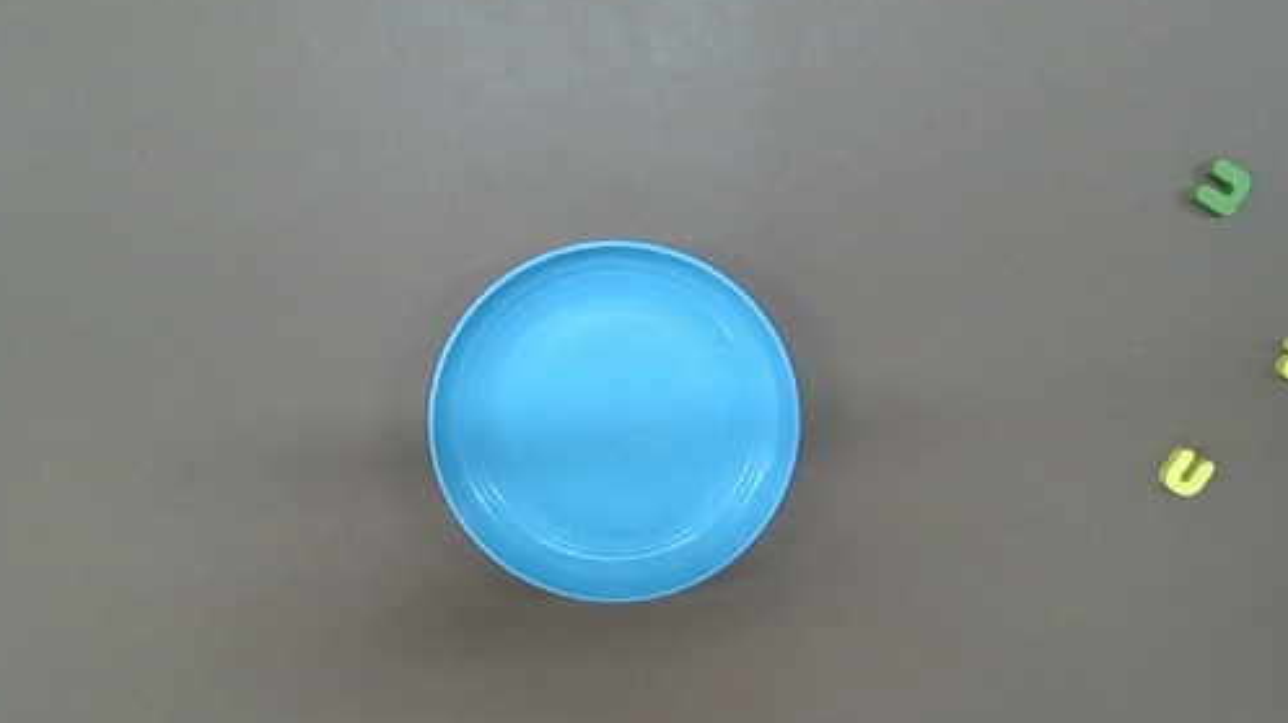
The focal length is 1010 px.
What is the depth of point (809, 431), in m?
0.56
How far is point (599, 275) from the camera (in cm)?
52.6
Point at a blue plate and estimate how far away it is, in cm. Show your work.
Position in the image: (615, 423)
Opposite edges: (428, 422), (799, 422)
Size in the image = 799 − 428 = 371 px
Real size ≈ 19.7 cm
Distance from the camera = focal length × real size / size in the image = 1010 × 19.7 / 371 = 53.6 cm
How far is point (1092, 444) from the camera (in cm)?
56.2
